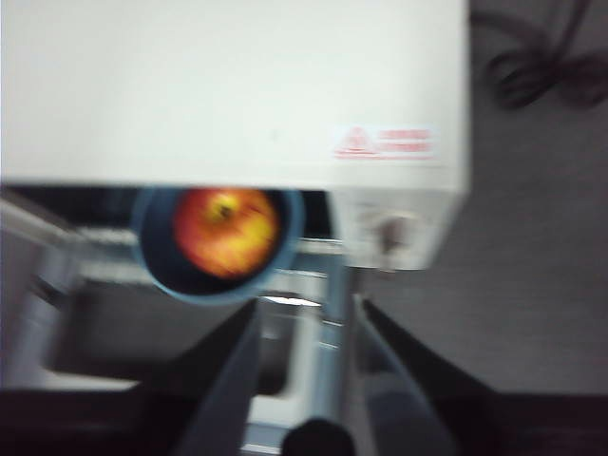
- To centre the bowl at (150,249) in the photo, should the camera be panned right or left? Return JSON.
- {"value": "left"}
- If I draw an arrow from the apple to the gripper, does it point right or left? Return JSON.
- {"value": "right"}
